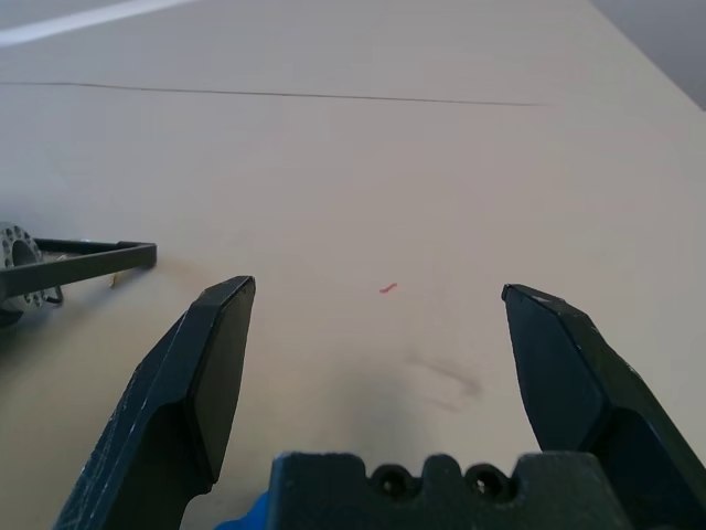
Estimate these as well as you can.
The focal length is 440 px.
Tell me the distance between the camera and the spot at pixel [154, 384]. (in centimeters)
~8.0 centimeters
I need to know if the spot at pixel [663, 494] is closer than 10 centimeters to the camera. Reply YES or NO.
YES
At what distance from the camera does the spot at pixel [115, 443] appear? (in centimeters)
~7.0 centimeters
Which one is farther, camera-wise: the spot at pixel [249, 434] or the spot at pixel [651, 447]?
The spot at pixel [249, 434]
What depth does the camera see the spot at pixel [243, 435] at? (in centimeters)
~16.3 centimeters
Between the spot at pixel [249, 434] and the spot at pixel [154, 384], how far is it? (in centimeters)
~9.3 centimeters
